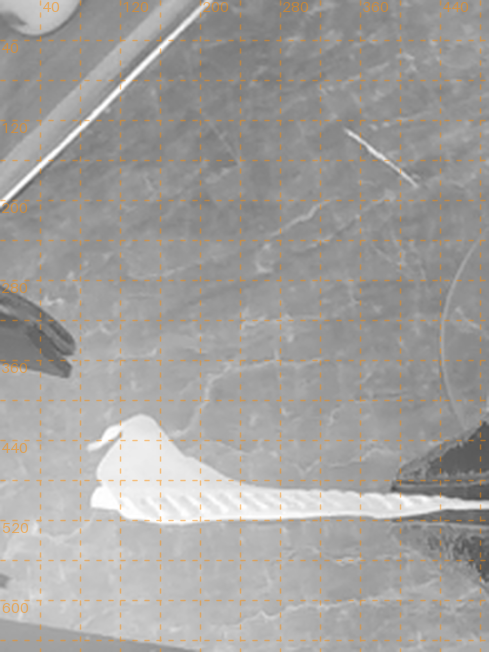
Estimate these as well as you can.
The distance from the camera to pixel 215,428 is 61.4 cm.
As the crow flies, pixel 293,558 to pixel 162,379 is 15.7 cm.
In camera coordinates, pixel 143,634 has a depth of 59.2 cm.
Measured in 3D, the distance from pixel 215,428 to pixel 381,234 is 15.6 cm.
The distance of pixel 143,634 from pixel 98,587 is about 4.8 cm.
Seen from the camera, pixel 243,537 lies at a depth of 58.0 cm.
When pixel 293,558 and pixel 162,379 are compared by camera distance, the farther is pixel 162,379.
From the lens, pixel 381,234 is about 60.2 cm away.
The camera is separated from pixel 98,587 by 62.0 cm.
